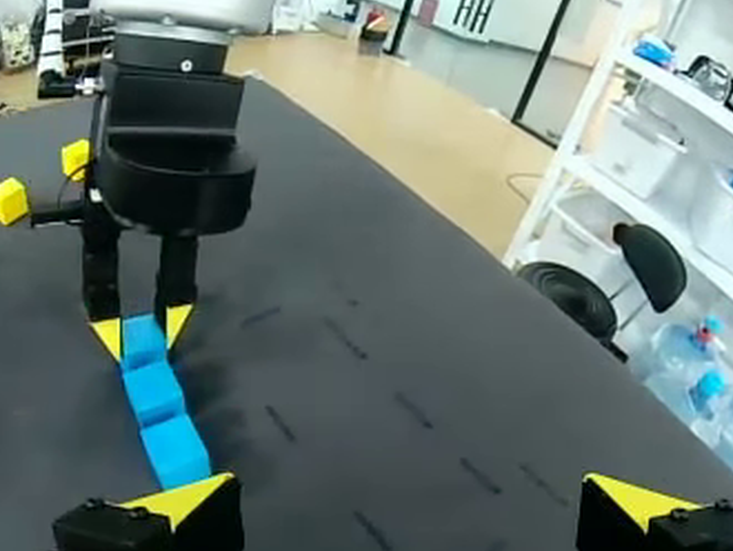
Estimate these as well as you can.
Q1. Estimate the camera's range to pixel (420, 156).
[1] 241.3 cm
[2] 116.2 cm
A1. 1

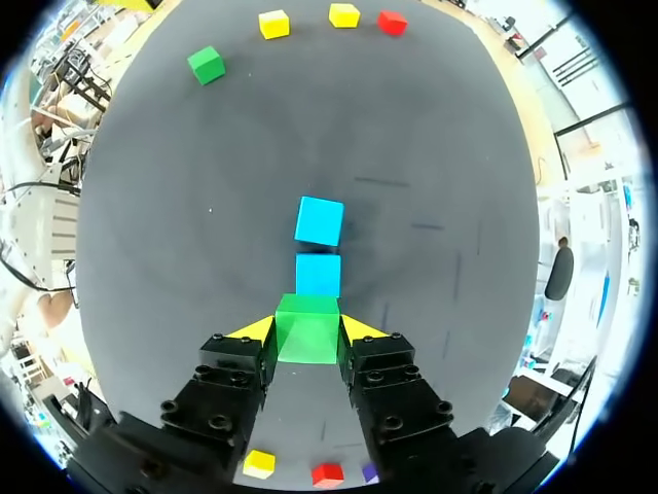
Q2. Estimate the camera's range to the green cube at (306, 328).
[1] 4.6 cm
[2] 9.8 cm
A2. 2

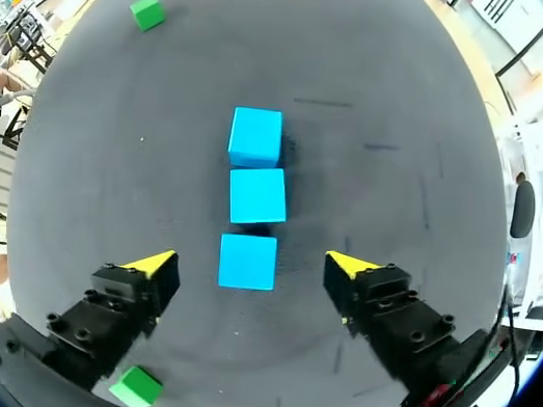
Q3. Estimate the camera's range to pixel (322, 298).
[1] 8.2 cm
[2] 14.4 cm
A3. 2

